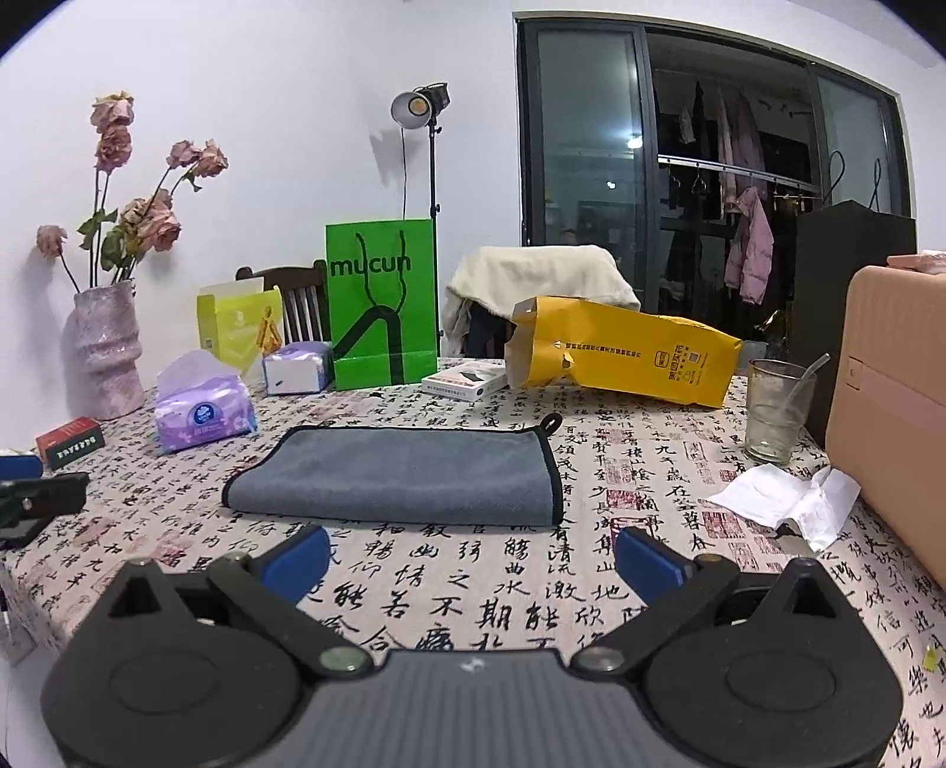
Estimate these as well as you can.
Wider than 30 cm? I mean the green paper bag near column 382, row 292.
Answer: No
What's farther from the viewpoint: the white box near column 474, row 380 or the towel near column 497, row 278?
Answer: The towel
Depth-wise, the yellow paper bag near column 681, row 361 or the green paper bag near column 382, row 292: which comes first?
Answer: The yellow paper bag
